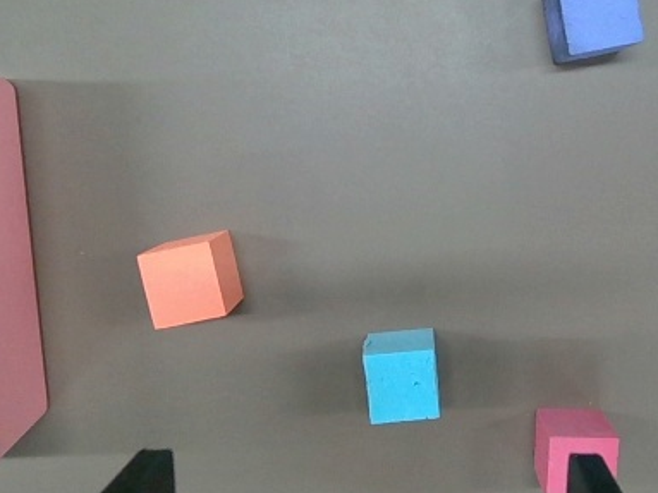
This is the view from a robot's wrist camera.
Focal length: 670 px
To center on the block seen at x=191, y=273, the arm must translate left.
The gripper's remaining advance to be level with the block seen at x=191, y=273 is 363 mm.
